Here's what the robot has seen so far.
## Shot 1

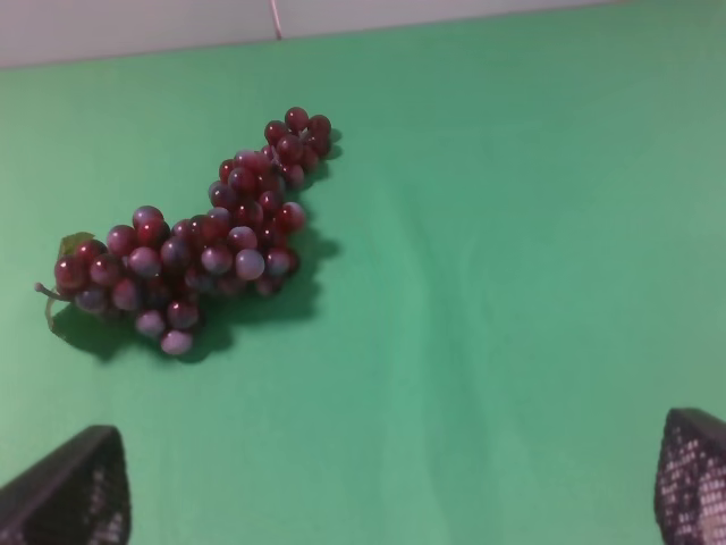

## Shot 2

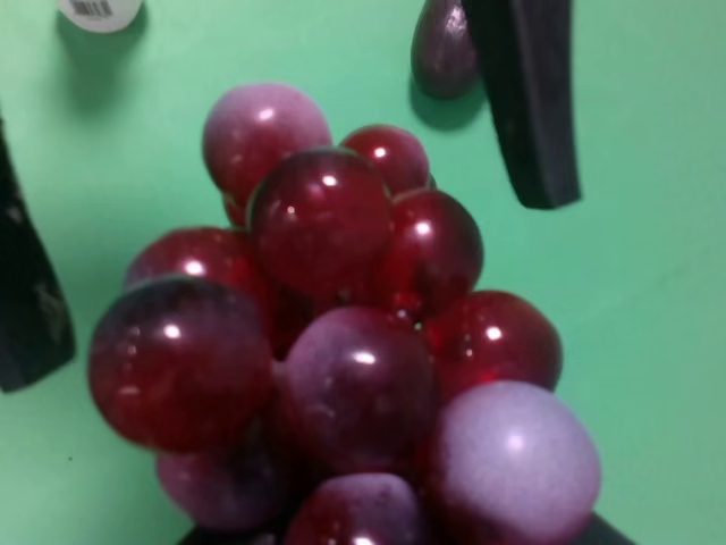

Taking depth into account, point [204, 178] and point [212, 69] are 6 cm apart.
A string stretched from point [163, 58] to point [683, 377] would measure 31 cm.
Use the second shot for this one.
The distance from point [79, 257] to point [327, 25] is 18 cm.
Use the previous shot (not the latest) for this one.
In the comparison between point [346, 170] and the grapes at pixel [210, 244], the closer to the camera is the grapes at pixel [210, 244].
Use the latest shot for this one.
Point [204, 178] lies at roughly 35 cm from the camera.
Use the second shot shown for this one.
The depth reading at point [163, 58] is 36 cm.
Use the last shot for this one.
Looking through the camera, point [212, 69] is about 36 cm away.
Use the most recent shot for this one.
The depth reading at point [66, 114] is 35 cm.
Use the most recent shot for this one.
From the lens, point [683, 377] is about 35 cm away.
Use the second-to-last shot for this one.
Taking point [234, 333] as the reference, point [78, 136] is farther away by 15 cm.
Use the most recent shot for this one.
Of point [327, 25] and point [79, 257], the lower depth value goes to point [79, 257].
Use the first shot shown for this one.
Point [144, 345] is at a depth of 43 cm.
